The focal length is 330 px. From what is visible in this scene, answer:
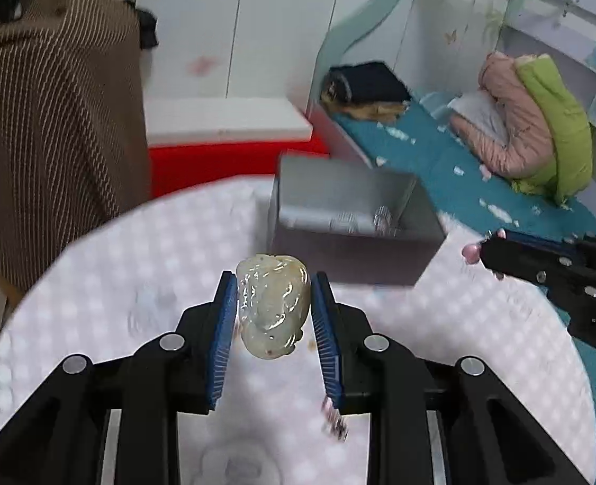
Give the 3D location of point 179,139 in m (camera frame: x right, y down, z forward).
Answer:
(-0.395, -0.340, 0.999)

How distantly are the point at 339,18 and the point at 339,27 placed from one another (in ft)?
0.147

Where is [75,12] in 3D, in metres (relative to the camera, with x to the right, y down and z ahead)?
(-0.417, -0.419, 0.387)

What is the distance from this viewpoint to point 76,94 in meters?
0.395

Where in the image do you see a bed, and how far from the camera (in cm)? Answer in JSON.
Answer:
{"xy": [505, 190], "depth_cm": 108.9}

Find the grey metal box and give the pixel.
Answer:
(353, 223)

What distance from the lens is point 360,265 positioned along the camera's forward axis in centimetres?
26.7

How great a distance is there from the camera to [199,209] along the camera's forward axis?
316 mm

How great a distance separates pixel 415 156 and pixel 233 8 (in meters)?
0.884

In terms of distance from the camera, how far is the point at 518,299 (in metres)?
0.309

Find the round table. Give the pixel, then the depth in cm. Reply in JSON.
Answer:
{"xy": [104, 282], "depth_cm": 23.6}

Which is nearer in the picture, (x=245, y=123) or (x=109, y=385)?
(x=109, y=385)

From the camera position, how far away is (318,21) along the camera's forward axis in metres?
1.120

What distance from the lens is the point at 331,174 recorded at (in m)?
0.309

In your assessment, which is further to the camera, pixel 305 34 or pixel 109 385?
pixel 305 34

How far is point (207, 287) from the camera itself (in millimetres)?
259

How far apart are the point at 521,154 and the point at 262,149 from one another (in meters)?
1.007

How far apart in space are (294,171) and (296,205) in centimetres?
4.4

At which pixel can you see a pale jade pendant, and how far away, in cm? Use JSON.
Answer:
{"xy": [271, 306], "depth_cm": 12.8}

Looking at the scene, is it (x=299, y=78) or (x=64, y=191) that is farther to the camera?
(x=299, y=78)

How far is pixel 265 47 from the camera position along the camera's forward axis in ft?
3.756
